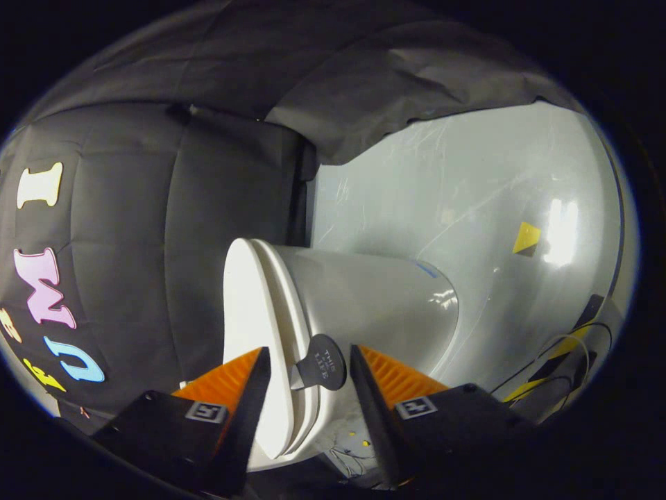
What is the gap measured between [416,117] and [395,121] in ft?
0.23

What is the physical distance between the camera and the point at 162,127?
0.43 meters

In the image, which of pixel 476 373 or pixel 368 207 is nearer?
pixel 476 373

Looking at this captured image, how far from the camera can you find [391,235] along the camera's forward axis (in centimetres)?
55.3

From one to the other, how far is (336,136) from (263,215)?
391 mm

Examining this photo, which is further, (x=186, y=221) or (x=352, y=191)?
(x=352, y=191)

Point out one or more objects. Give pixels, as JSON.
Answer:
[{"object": "toilet bowl", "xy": [380, 298]}, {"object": "yellow marker", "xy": [526, 238]}, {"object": "seat", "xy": [293, 326]}, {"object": "toilet lid", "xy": [248, 326]}]

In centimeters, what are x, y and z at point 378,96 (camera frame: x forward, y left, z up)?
(48.2, -13.9, 48.4)

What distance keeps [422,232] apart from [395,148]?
27.3 centimetres

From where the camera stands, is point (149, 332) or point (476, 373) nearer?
point (476, 373)

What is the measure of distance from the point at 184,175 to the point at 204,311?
0.50 m

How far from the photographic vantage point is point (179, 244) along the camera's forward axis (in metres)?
0.55

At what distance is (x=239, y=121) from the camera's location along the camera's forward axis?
1.948ft

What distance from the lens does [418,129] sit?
469 millimetres

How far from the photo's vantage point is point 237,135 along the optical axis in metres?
0.60

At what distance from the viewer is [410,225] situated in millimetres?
509

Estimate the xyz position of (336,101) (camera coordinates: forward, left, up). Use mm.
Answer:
(535, -25, 501)

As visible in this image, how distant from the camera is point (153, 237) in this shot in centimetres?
50.0
